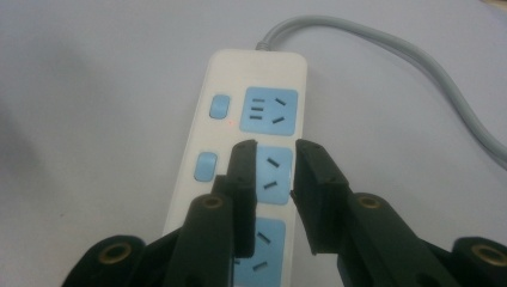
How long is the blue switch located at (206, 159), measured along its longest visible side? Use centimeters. About 1.7 cm.
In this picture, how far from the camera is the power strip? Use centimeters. It's roughly 16.8 cm from the lens.
